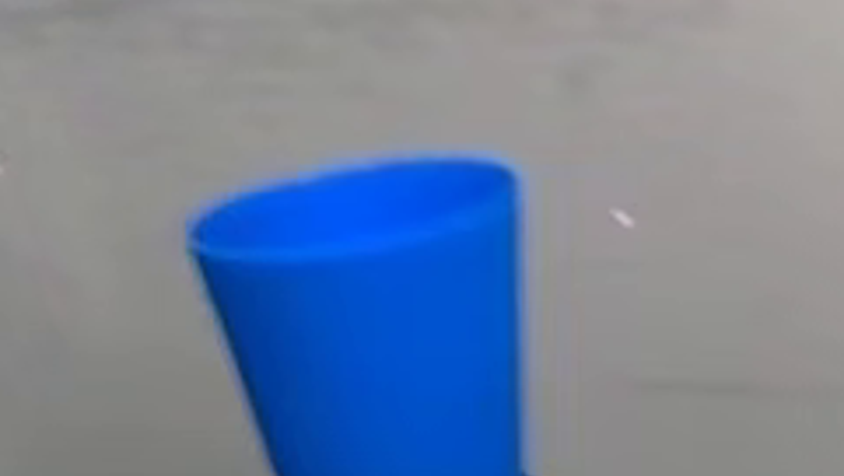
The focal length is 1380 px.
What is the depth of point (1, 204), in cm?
84.1
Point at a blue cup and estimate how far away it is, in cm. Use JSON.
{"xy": [358, 281], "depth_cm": 23.2}
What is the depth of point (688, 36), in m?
0.620
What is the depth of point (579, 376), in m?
0.722
